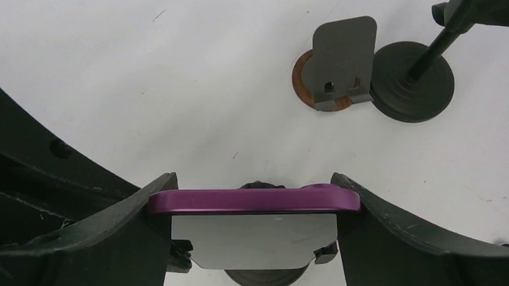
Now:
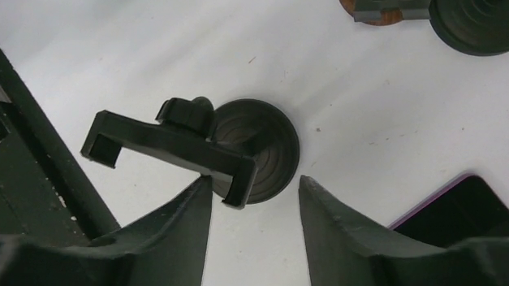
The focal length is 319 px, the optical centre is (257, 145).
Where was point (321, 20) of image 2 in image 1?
[288, 114]
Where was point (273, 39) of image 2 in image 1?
[250, 135]
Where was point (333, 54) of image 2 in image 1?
[303, 139]
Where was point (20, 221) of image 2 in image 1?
out of view
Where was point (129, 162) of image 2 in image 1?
hidden
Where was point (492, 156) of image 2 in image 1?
[455, 199]
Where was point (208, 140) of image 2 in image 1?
moved
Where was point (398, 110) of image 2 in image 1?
[369, 176]
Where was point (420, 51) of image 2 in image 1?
[372, 126]
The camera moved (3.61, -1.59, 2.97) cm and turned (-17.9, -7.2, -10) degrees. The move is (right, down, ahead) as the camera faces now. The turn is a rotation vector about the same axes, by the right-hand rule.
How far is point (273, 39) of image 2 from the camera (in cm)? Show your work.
Same point in image 1: (250, 135)
Lens distortion: small
Without the rotation = (250, 135) rotated by (17.9, 7.2, 10) degrees = (302, 33)
Parallax in x = 302 - 273 = 29 px
Pixels from centre = 302 - 257 = 45 px
Depth = (focal length · move right - pixels from centre · move ahead) / parallax = (319 · 3.61 - 45 · 2.97) / 29 = (1151.59 - 133.65) / 29 = 1017.94 / 29 = 35.1 cm
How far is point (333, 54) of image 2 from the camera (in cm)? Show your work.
Same point in image 1: (303, 139)
Lens distortion: small
Without the rotation = (303, 139) rotated by (17.9, 7.2, 10) degrees = (358, 47)
Parallax in x = 358 - 333 = 25 px
Pixels from centre = 358 - 257 = 101 px
Depth = (focal length · move right - pixels from centre · move ahead) / parallax = (319 · 3.61 - 101 · 2.97) / 25 = (1151.59 - 299.97) / 25 = 851.62 / 25 = 34.1 cm
